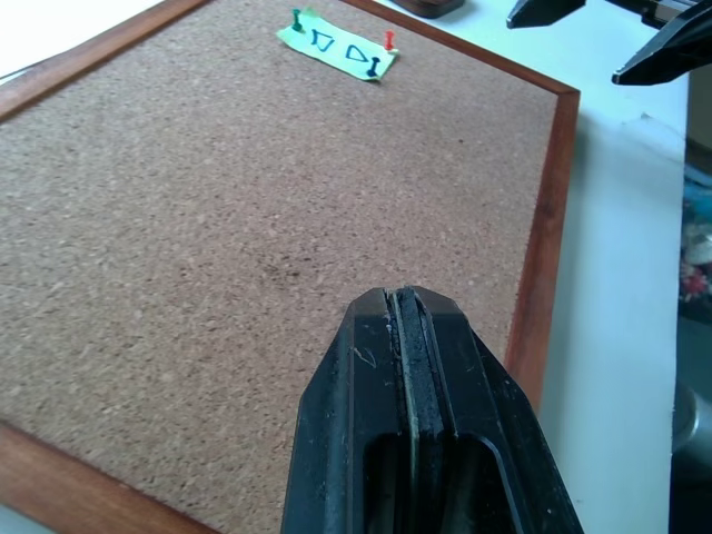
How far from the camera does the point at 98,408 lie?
0.480 ft

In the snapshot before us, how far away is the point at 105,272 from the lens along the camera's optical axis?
17.6cm

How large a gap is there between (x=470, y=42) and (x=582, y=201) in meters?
0.178

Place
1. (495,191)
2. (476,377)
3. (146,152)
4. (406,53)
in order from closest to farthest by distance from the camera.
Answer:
(476,377)
(146,152)
(495,191)
(406,53)

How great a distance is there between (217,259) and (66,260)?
5.9 cm

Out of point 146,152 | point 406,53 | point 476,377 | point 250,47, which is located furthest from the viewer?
point 406,53

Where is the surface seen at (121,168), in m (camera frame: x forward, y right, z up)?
(0.208, -0.112, 0.048)

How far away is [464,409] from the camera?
60 millimetres

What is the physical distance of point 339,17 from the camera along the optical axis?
0.341 metres

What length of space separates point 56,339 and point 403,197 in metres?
0.170

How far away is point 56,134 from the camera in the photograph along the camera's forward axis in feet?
0.694

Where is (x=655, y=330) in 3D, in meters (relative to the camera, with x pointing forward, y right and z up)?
(0.217, 0.150, -0.031)

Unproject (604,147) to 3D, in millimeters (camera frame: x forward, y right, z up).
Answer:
(310, 177, 87)

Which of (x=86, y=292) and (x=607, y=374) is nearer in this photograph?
(x=86, y=292)

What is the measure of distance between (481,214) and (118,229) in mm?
182

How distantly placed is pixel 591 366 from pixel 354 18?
0.998 feet

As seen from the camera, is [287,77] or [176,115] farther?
[287,77]

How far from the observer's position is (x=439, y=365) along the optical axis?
6.7cm

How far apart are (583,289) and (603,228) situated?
0.056 m

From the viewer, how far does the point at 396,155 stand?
0.845ft

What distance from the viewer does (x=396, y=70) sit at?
313 mm

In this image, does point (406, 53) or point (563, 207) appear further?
point (406, 53)

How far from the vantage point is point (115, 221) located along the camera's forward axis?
19.1cm
